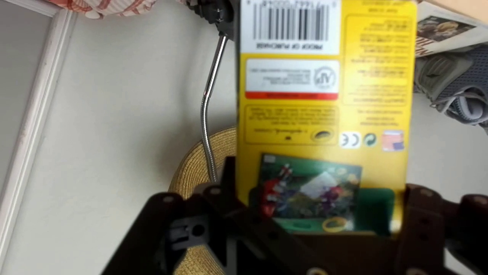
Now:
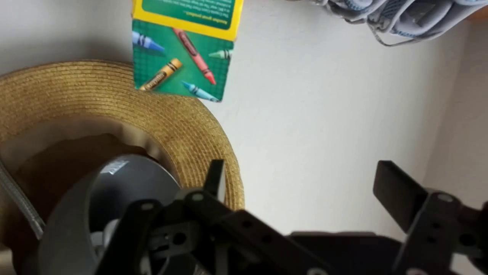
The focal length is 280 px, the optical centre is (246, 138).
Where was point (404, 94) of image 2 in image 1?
out of view
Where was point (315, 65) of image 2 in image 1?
[426, 142]
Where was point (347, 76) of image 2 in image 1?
[456, 155]
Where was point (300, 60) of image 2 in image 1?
[412, 136]
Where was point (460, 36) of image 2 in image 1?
out of view
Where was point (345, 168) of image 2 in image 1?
hidden
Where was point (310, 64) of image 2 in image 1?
[421, 141]
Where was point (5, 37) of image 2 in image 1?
[219, 104]
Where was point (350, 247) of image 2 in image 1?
on the gripper
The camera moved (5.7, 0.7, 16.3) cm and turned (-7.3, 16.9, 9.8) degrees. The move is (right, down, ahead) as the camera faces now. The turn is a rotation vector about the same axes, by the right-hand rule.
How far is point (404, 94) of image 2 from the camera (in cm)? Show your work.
In image 1: out of view, so can't triangulate
Depth by eye ≈ 53.9 cm
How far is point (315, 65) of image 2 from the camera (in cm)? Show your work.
In image 1: (426, 142)
Lens distortion: small
With the camera's turn undone = (426, 142) rotated by (7.3, -16.9, -9.8) degrees = (323, 87)
Disparity in y = 87 - 65 = 22 px
Pixels from centre = 87 - 138 = -51 px
Depth = (focal length · move down - pixels from centre · move ahead) / disparity = (280 · 0.7 - (-51) · 16.3) / 22 = (196 - (-831.3)) / 22 = 1027.3 / 22 = 46.7 cm
